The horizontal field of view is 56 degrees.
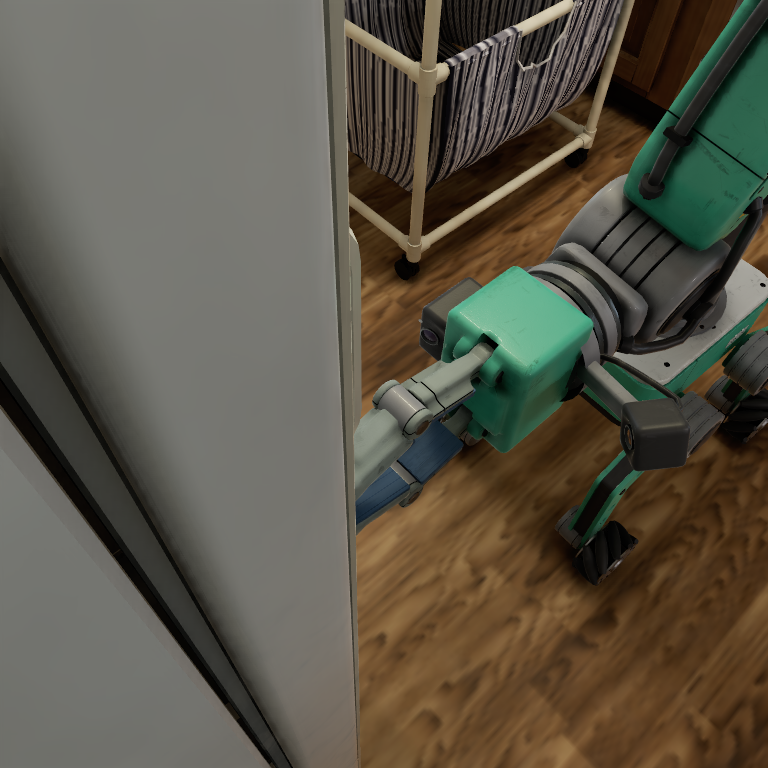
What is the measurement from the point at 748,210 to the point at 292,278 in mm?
312

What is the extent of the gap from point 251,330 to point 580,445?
1360 mm

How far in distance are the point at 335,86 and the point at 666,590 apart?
1.313 metres

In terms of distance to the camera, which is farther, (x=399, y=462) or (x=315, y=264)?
(x=399, y=462)

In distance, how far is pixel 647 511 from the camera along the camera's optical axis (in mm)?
1343

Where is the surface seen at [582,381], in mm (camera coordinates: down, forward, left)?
(-1, 361, -98)

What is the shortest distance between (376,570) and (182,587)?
110.6 centimetres

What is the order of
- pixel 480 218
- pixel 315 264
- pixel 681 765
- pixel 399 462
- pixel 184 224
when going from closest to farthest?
pixel 184 224, pixel 315 264, pixel 399 462, pixel 681 765, pixel 480 218

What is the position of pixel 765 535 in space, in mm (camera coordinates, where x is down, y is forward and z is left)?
(275, 1321, -694)

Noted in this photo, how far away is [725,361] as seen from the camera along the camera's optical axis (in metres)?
1.174

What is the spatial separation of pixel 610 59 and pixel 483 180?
40.0 cm

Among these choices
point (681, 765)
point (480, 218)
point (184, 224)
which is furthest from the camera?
point (480, 218)

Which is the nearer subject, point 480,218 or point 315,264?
point 315,264

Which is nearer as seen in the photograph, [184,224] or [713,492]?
[184,224]

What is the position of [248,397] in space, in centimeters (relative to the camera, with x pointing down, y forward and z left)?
(0.3, 14.3, 2.7)

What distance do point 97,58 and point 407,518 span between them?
1.279 metres

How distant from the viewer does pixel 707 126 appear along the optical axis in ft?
1.096

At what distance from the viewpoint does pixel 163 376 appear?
0.121m

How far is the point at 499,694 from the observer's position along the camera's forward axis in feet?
3.789

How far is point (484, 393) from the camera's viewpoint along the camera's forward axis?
13.57 inches

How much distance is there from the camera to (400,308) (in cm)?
161.2

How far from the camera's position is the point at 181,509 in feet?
0.510

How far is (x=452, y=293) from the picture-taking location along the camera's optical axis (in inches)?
14.70
